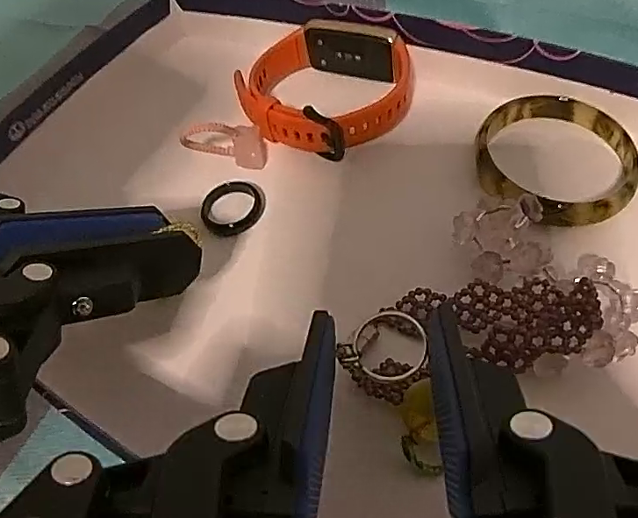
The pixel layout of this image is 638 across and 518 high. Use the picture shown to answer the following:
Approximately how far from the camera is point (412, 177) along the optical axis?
0.19 meters

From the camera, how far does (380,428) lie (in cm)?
13.7

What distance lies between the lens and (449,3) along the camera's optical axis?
24.7 cm

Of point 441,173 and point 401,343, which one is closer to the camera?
point 401,343

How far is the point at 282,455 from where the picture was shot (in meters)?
0.08

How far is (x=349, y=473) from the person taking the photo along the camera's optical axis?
131 mm

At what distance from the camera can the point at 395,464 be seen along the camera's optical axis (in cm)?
13.1

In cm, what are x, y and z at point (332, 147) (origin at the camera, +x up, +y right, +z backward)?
(4.0, 0.5, -19.0)

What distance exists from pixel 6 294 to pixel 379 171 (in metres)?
0.13

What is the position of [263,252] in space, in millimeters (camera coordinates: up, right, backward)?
(2, -18, -176)

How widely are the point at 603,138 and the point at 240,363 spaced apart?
0.507 feet

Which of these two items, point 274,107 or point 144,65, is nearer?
point 274,107

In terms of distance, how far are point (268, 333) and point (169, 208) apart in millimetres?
67

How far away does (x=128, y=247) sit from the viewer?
12.9 cm

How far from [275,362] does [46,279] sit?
71 millimetres

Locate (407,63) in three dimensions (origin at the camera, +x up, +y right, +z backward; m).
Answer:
(0.075, 0.034, -0.196)

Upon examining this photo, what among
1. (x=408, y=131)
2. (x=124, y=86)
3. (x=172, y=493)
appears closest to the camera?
(x=172, y=493)

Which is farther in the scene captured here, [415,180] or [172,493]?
[415,180]

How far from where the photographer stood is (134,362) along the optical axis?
0.16 m

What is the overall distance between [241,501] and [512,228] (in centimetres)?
11.6

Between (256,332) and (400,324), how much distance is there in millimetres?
43

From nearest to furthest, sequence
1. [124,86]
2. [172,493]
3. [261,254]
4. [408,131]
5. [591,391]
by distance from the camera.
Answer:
1. [172,493]
2. [591,391]
3. [261,254]
4. [408,131]
5. [124,86]

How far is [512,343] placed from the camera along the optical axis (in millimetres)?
132
